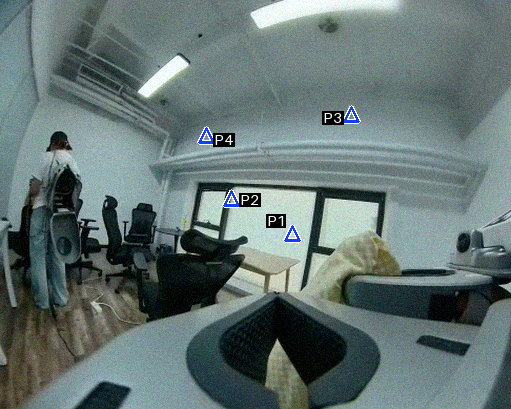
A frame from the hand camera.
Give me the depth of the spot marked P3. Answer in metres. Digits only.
1.94

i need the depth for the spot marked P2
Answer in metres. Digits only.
3.28

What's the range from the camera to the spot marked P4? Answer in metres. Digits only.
3.40

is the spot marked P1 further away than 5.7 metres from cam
no

